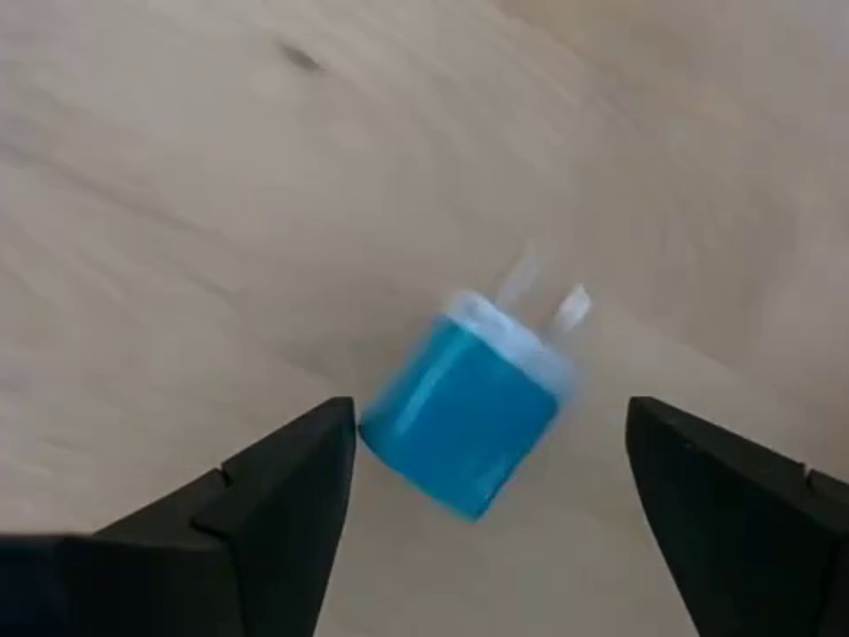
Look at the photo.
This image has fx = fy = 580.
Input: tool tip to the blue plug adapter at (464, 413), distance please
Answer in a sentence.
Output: The blue plug adapter at (464, 413) lies roughly 0.5 centimeters from the fingertips.
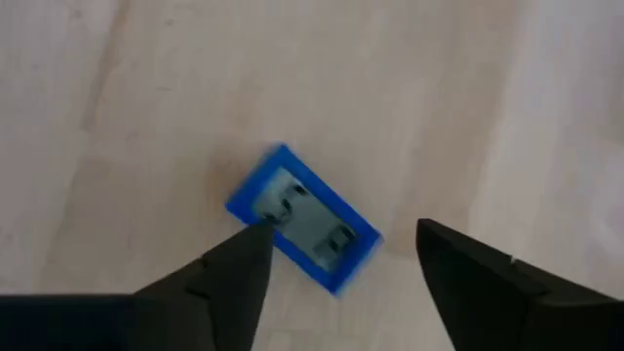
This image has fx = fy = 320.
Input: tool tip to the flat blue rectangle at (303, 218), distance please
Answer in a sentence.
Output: The flat blue rectangle at (303, 218) lies roughly 2.9 centimeters from the fingertips.
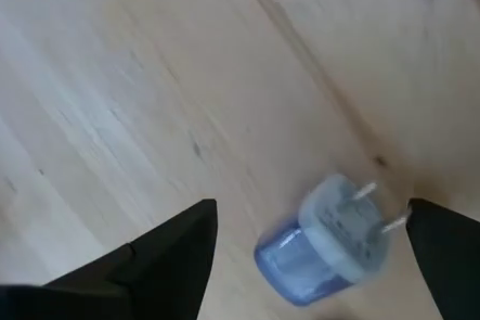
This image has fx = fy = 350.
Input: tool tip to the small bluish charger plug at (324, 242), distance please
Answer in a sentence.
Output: The small bluish charger plug at (324, 242) lies roughly 1.7 centimeters from the fingertips.
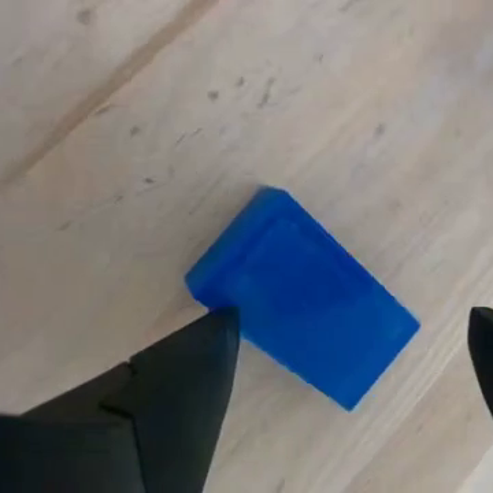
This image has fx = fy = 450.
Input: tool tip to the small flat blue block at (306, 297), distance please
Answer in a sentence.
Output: The small flat blue block at (306, 297) lies roughly 1.6 centimeters from the fingertips.
